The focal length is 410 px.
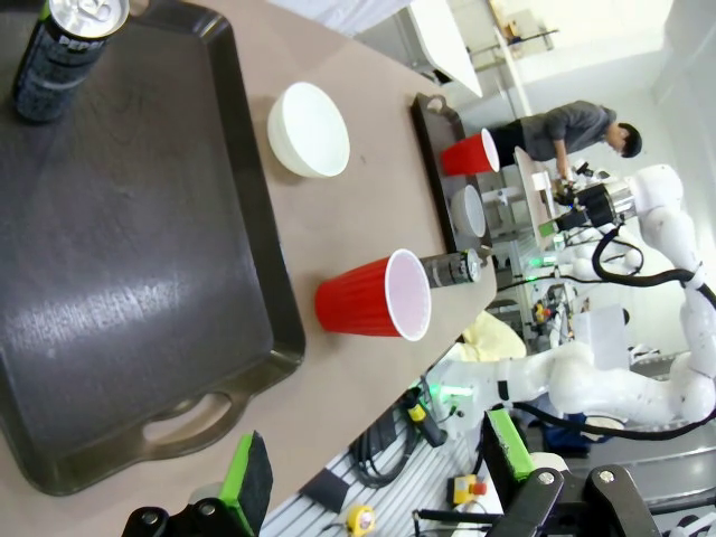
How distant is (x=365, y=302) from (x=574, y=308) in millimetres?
2837

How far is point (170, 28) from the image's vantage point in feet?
1.058

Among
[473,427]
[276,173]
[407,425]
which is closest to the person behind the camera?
[276,173]

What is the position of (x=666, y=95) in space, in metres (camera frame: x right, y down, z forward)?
(3.589, -2.084, 3.401)

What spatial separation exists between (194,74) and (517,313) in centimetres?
251.6

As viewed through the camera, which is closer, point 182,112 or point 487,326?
point 182,112

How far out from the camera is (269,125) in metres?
0.402

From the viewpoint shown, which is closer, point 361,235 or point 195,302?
point 195,302

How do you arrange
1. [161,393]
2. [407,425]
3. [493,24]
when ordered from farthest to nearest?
[493,24]
[407,425]
[161,393]

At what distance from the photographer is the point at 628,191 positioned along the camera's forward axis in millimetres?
697

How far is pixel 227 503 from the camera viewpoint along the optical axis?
88 millimetres

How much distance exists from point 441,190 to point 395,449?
0.548 m

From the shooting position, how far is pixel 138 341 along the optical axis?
272 mm

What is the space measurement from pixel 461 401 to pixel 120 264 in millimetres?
893

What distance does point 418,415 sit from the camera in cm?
84.0

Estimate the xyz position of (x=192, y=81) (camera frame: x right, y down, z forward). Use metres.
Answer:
(-0.162, -0.190, 0.345)

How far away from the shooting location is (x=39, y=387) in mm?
200

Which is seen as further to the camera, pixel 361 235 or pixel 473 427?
pixel 473 427

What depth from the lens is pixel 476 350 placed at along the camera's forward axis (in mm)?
1754

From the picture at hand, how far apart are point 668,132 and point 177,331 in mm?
5214

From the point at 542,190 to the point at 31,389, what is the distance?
2.731 meters

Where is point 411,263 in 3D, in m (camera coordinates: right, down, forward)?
(0.059, -0.013, 0.449)

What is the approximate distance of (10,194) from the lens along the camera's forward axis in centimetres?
19.8
